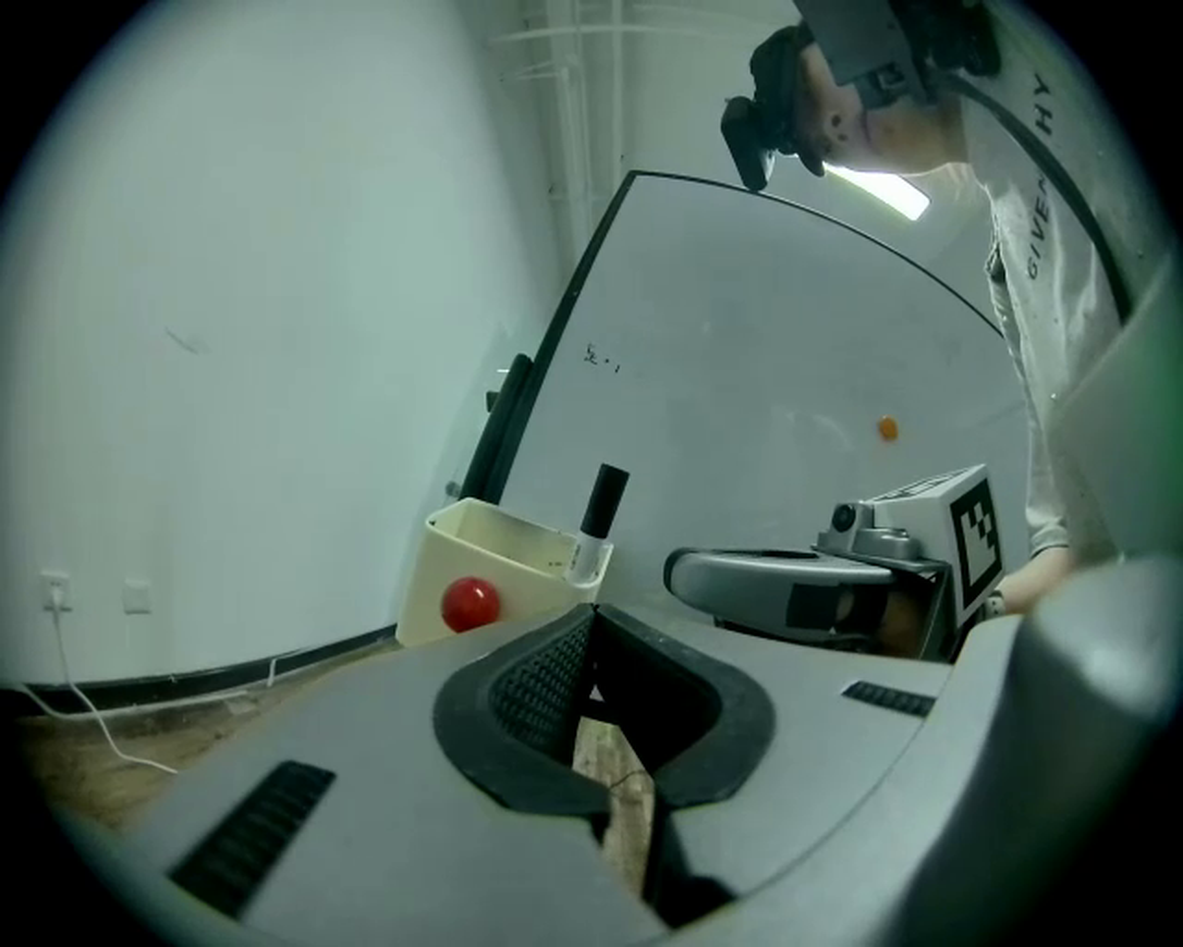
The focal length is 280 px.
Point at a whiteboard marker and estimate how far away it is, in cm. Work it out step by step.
Location: (601, 524)
Endpoints: (577, 583), (615, 469)
Size in pixels = √((615 − 577)² + (583 − 469)²) = 120 px
Physical size ≈ 7.0 cm
Depth = focal length × physical size ÷ size in pixels = 280 × 7.0 ÷ 120 = 16.3 cm
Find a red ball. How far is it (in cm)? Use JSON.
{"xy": [472, 605], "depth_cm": 13.1}
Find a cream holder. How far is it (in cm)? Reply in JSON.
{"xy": [490, 557], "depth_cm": 15.3}
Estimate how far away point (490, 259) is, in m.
1.500
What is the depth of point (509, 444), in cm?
28.3
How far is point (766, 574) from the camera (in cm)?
10.2
